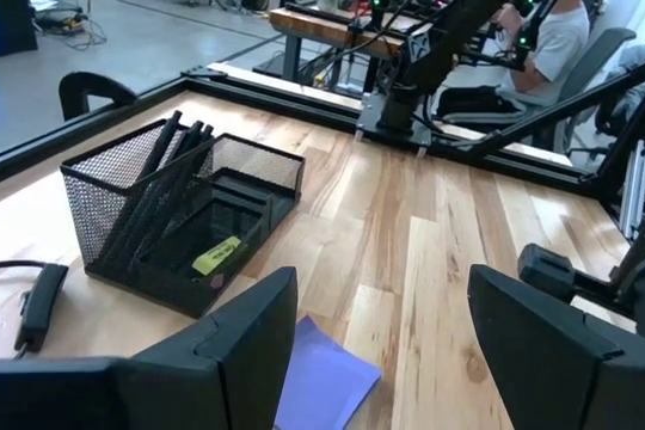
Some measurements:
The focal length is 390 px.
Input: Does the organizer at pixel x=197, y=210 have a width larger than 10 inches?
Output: No.
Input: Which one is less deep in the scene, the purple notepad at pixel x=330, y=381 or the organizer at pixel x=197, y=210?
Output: The purple notepad is the nearer one.
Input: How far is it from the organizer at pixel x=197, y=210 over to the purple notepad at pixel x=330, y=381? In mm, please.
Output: 187 millimetres
